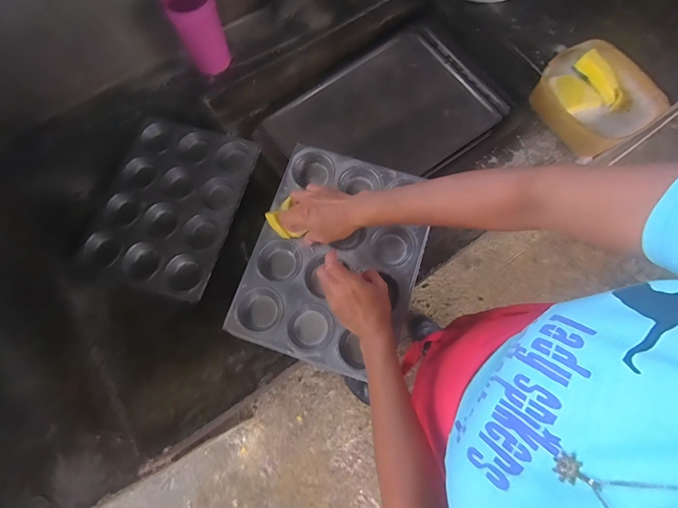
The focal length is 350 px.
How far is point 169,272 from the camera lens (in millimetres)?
614

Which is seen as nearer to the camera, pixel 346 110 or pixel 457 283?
pixel 346 110

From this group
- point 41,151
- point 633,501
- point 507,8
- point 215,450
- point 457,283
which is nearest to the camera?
point 633,501

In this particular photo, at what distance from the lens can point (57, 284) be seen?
586mm

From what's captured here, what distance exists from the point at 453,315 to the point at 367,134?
81.0 centimetres

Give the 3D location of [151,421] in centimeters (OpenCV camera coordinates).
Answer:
(-29.0, 26.0, 54.3)

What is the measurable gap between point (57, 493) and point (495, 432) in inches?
18.03

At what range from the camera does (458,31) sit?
32.72 inches

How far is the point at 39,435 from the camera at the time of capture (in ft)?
1.335

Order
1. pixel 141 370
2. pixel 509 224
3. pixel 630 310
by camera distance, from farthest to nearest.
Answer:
pixel 141 370 → pixel 509 224 → pixel 630 310

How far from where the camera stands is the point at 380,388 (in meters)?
0.409

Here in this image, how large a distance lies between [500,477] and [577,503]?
0.044 meters

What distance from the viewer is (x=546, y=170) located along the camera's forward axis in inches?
13.25

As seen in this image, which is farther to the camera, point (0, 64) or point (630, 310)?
point (0, 64)

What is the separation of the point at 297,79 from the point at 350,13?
20.1 cm

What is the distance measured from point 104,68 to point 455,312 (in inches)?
49.03

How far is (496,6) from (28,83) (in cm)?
94.8

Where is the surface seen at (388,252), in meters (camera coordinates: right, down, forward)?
(0.078, -0.002, 0.548)

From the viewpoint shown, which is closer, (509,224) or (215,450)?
(509,224)

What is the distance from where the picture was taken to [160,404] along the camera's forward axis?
553mm

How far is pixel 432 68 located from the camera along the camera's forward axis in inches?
33.37

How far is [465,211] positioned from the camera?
388 mm

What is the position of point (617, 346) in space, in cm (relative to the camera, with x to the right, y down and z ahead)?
(16.2, 5.3, 20.3)
